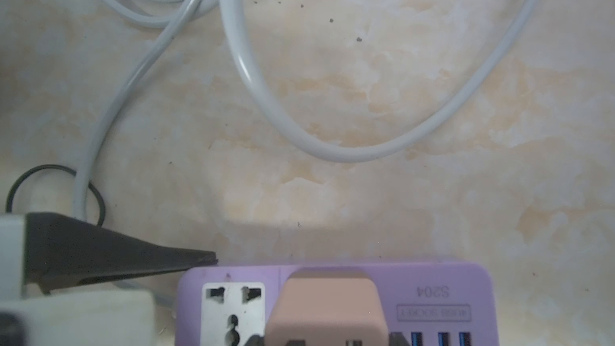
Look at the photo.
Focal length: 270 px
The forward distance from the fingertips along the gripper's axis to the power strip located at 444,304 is 20 millimeters.
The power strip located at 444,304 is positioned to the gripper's right.
